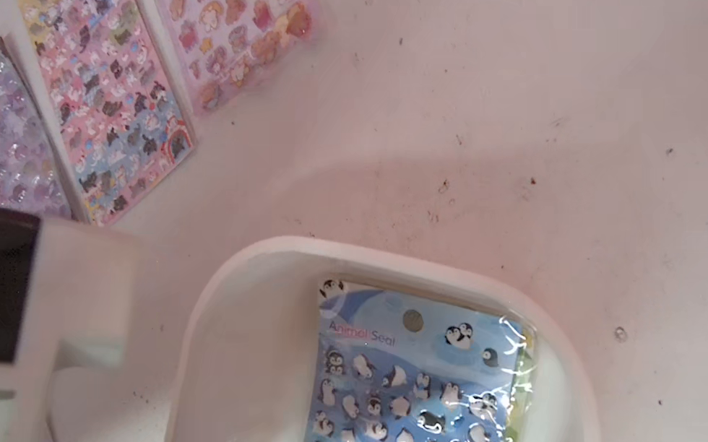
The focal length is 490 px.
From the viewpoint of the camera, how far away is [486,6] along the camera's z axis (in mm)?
252

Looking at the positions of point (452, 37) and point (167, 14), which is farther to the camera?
point (167, 14)

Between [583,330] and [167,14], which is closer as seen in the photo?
[583,330]

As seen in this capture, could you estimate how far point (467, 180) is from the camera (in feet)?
0.779

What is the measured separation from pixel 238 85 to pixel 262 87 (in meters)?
0.018

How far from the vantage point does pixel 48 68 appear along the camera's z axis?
40.1 cm

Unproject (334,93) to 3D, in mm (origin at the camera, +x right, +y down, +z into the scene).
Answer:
(-8, -63, 283)

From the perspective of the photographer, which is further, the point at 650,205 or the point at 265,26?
the point at 265,26

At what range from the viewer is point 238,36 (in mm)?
322

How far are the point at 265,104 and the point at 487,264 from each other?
159 mm

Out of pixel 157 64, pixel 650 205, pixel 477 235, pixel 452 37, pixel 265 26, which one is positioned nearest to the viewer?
pixel 650 205

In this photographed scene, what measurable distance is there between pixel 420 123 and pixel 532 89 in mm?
57

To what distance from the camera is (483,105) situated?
0.242 meters

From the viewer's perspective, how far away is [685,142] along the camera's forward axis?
0.197 m

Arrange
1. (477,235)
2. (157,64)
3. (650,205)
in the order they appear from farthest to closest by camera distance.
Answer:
(157,64)
(477,235)
(650,205)

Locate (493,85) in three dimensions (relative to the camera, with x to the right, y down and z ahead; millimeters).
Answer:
(69, -60, 242)

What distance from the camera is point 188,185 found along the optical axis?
31.9 centimetres

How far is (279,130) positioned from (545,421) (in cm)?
20.4

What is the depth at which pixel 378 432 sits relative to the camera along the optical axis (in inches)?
9.08

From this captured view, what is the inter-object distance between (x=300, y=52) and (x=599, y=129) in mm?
169

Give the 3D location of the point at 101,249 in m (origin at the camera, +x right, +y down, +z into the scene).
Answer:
(-0.063, 0.008, 0.133)

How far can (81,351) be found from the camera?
0.414ft

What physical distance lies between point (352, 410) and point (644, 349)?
0.140 meters
